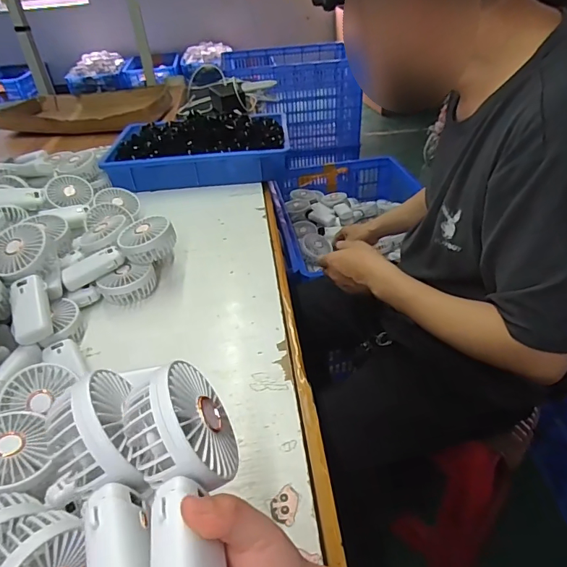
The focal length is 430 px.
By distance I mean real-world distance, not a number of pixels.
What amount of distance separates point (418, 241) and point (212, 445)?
518mm

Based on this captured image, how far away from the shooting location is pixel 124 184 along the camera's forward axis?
3.213ft

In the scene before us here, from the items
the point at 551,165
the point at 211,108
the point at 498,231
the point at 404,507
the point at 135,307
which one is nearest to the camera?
the point at 551,165

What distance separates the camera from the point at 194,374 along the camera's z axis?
12.64 inches

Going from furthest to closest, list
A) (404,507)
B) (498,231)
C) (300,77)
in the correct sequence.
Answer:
(300,77)
(404,507)
(498,231)

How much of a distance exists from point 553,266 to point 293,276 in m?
0.607

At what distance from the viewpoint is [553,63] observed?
468mm

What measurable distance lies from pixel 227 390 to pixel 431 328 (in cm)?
28.8

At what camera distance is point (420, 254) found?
70.8 cm

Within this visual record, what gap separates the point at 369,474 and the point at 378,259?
54.7cm

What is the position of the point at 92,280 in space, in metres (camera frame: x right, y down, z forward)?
(-0.298, -0.005, 0.679)

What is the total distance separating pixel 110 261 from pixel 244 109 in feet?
3.076

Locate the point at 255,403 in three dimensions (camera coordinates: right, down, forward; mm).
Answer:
(-34, 145, 528)

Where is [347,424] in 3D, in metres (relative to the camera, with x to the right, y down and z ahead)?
(0.143, 0.316, 0.972)

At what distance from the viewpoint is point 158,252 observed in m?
0.680

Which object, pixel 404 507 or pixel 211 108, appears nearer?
pixel 404 507

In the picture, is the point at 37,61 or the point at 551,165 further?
the point at 37,61

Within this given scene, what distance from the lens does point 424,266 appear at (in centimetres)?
71.0

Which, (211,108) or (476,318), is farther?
(211,108)

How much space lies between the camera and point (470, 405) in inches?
27.47

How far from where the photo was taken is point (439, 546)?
0.918m

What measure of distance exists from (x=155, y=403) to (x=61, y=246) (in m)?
0.534

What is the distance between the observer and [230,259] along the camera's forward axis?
76.9 cm
